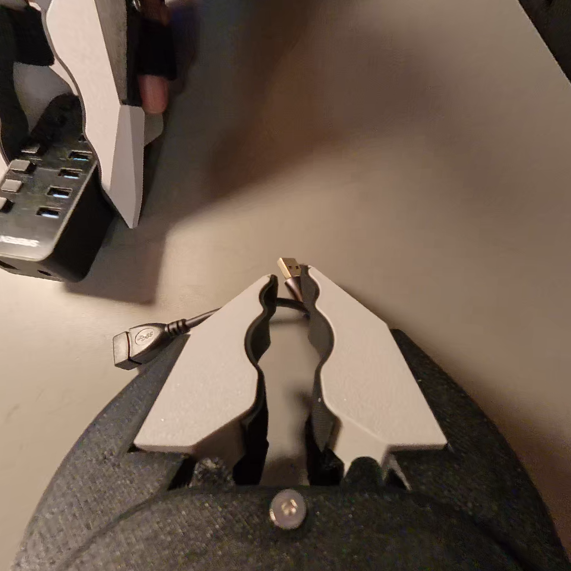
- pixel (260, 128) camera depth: 19.6 cm.
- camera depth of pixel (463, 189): 16.6 cm.
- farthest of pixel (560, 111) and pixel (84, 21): Pixel (560, 111).
